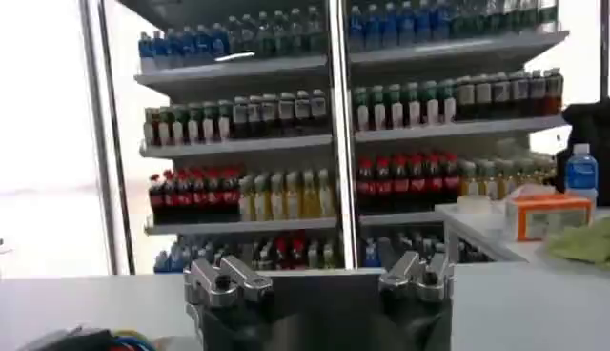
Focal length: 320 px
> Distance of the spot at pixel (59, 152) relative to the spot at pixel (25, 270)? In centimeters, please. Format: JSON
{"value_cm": 90.9}
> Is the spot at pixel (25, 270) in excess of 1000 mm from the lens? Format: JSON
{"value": true}
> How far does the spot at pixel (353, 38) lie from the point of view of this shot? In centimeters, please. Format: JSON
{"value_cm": 137.0}
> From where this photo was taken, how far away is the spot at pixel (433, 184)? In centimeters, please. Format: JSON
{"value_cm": 131.1}
